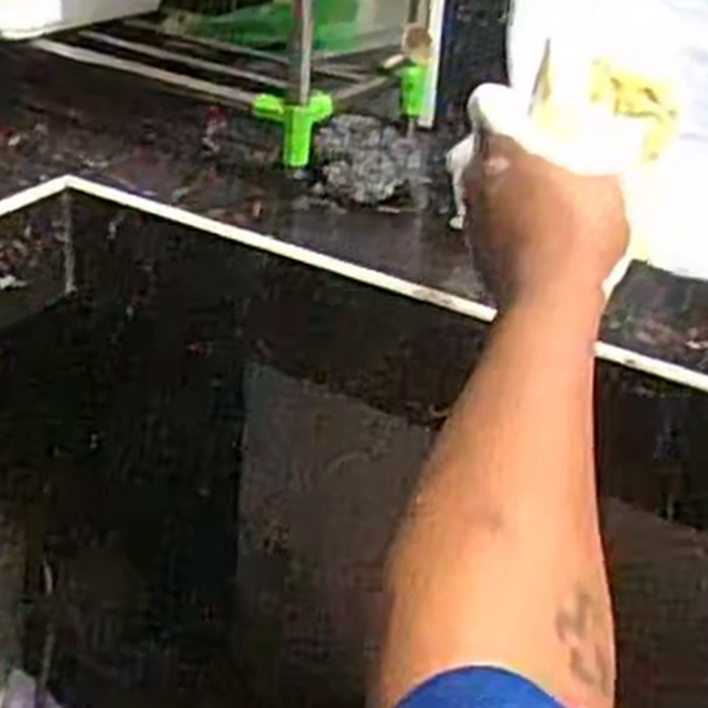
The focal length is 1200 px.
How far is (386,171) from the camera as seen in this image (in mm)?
1135

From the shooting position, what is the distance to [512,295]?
0.54 meters

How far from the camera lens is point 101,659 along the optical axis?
5.854ft

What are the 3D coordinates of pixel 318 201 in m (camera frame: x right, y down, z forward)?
(-0.034, -0.146, 1.120)

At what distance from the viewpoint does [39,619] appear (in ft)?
5.71

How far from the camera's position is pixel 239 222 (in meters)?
1.08

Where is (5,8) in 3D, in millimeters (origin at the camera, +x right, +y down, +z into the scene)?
(-354, -350, 1162)

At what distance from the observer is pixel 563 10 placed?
585mm

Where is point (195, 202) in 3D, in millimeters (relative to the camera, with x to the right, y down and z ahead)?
(-147, -140, 1087)

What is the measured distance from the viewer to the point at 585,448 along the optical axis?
1.635 feet

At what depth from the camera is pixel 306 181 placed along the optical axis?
3.697 ft

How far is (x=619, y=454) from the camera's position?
36.03 inches
